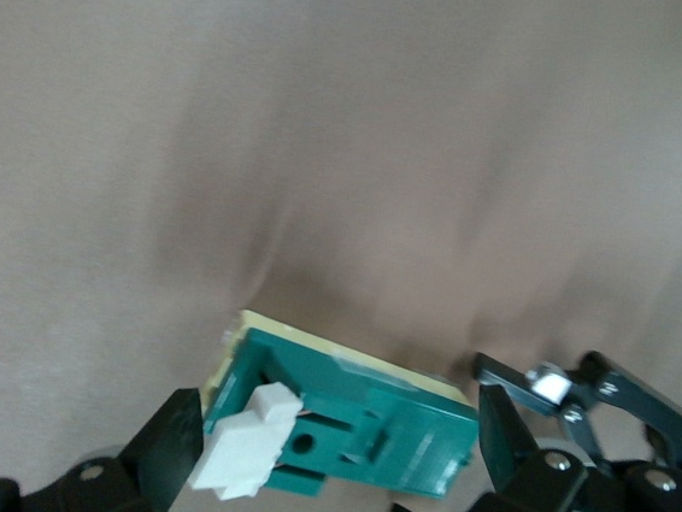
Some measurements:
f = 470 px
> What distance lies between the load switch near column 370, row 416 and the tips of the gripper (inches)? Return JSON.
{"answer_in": 1.2}
